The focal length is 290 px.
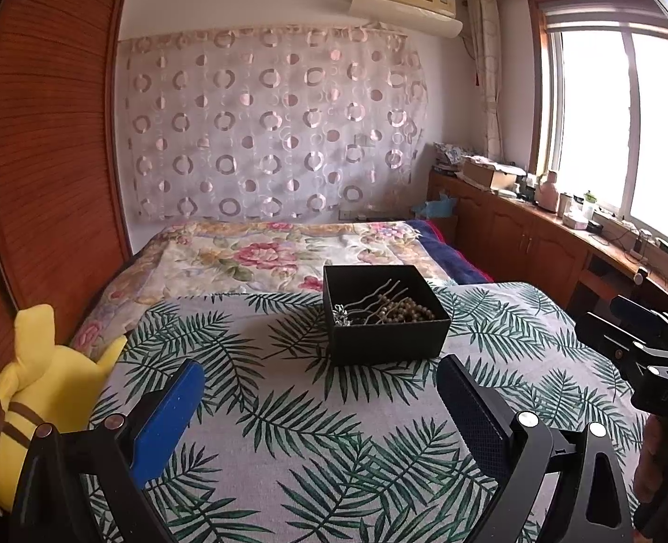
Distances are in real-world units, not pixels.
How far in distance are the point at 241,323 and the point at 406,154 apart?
2134 millimetres

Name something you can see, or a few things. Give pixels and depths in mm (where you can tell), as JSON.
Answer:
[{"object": "silver ornament", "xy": [342, 313]}, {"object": "black box", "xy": [386, 316], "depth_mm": 348}, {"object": "beaded bracelet", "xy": [409, 311]}, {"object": "leaf-patterned cloth", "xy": [322, 452], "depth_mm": 209}]

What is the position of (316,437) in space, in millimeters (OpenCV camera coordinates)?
(-14, 144, 223)

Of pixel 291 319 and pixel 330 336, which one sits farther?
pixel 291 319

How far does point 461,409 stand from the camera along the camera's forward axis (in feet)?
0.28

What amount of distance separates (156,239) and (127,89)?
4.477 feet

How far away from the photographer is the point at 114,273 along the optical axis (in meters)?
0.96

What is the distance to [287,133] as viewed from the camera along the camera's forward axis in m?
1.89

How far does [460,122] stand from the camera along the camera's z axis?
6.785 ft

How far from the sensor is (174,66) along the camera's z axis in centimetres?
143.0

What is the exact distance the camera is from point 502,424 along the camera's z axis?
63 millimetres

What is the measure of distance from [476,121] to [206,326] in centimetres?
245.7

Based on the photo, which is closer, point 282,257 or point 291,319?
point 291,319

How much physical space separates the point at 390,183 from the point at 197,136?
150.7 centimetres

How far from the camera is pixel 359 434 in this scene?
22.7cm

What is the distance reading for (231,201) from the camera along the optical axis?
2.02 metres

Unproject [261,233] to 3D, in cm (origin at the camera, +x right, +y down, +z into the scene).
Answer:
(-35.4, -18.5, 138.1)

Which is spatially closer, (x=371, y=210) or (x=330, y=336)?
(x=330, y=336)
